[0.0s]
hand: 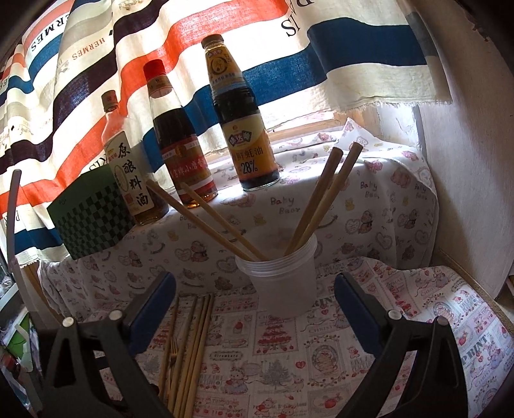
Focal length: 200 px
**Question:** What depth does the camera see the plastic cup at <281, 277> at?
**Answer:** about 0.191 m

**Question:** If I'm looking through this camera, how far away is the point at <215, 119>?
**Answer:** about 0.268 m

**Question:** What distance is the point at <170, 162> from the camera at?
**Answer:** about 0.264 m

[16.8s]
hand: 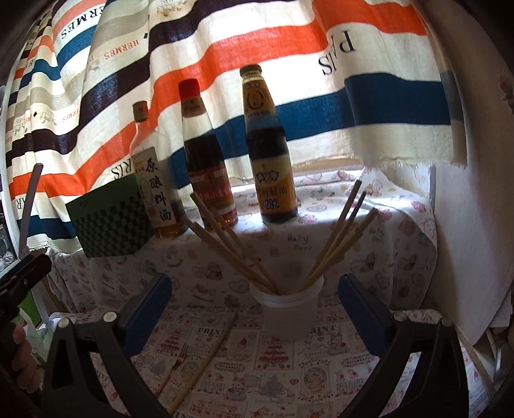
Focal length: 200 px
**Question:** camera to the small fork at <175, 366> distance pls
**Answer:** about 0.216 m

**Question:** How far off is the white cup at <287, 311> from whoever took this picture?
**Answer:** about 0.214 m

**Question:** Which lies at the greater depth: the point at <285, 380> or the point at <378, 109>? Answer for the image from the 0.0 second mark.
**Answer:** the point at <378, 109>

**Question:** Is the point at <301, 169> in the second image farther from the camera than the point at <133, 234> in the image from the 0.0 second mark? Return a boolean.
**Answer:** true

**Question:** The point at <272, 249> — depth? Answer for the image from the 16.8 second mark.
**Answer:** about 0.290 m

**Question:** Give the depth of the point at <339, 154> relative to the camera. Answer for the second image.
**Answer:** about 0.301 m

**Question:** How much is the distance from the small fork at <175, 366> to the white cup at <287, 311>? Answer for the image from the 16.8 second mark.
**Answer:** about 0.196 m

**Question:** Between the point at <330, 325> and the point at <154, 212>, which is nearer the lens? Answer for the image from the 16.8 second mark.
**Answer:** the point at <330, 325>

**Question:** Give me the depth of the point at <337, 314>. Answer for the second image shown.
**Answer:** about 0.270 m

